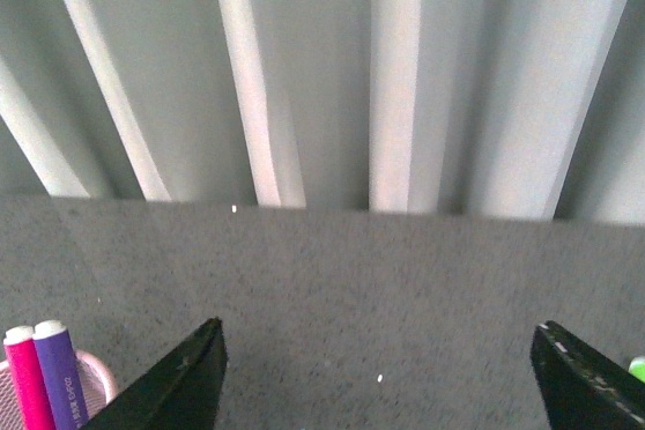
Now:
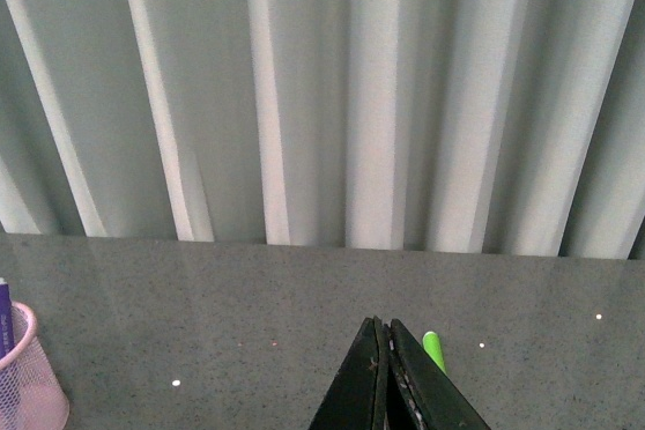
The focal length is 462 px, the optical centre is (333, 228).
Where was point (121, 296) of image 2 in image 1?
[201, 289]
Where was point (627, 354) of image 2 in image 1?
out of view
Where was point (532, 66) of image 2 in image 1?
out of view
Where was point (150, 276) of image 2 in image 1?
[233, 261]
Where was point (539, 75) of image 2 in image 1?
out of view
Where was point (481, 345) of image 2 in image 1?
out of view
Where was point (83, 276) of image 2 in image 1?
[150, 259]
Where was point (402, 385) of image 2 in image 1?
on the gripper
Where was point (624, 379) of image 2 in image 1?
out of view
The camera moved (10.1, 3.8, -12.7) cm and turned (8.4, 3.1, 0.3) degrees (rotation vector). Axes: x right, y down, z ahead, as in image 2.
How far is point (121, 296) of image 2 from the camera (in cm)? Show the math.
In image 1: (201, 289)
Lens distortion: small
Corrected for the turn = (201, 289) rotated by (-8.4, -3.1, -0.3) degrees = (169, 362)
Parallax in y = 362 - 296 = 66 px
Pixels from centre = 362 - 228 = 134 px
Depth = (focal length * move down - pixels from centre * move ahead) / parallax = (462 * 3.8 - 134 * (-12.7)) / 66 = (1755.6 - (-1701.8)) / 66 = 3457.4 / 66 = 52.4 cm
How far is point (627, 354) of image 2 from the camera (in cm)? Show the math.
In image 1: out of view, so can't triangulate
Depth ~ 44.5 cm
